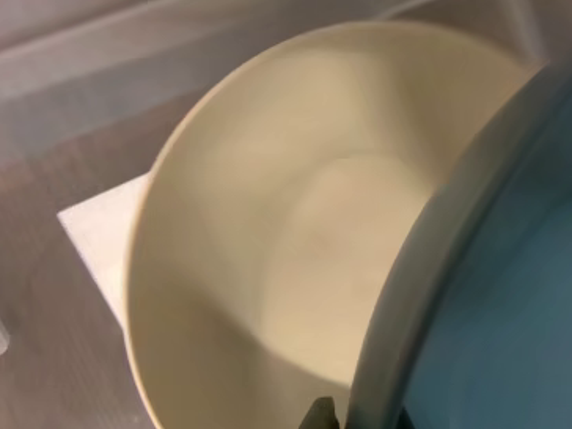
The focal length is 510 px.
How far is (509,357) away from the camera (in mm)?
115

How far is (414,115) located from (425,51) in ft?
0.09

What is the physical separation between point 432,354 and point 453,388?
11 mm

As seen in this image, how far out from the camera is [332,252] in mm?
237

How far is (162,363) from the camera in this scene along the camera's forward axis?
0.632 ft

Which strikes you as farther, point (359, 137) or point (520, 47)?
point (520, 47)

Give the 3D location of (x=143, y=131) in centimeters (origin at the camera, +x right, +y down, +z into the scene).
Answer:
(-6.2, -3.7, 23.6)

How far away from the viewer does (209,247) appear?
8.61 inches

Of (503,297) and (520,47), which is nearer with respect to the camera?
(503,297)

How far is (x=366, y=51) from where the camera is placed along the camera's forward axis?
207mm

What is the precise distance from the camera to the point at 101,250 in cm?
23.2

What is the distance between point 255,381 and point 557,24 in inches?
9.69

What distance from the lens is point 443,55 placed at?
0.20 metres

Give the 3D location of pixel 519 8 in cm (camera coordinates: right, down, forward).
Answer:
(12.5, -11.1, 26.5)

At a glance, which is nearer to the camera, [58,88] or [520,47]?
[58,88]

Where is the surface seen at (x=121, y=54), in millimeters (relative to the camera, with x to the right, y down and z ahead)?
(-70, -70, 234)

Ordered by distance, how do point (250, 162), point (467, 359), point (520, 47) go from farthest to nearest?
point (520, 47) > point (250, 162) > point (467, 359)

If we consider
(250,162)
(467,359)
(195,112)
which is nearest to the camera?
(467,359)

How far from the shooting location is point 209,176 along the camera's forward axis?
0.690 ft

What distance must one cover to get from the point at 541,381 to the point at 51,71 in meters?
0.22

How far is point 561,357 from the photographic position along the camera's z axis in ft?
0.39

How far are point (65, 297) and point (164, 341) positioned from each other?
0.06 meters
